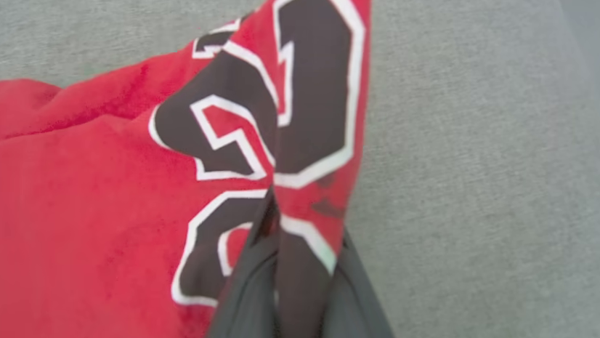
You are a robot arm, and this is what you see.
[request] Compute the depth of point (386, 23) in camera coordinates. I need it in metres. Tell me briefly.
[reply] Looks like 0.200m.
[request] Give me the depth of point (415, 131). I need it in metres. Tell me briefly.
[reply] Somewhere near 0.185m.
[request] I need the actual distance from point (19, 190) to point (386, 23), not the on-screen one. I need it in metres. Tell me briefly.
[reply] It comes to 0.198m.
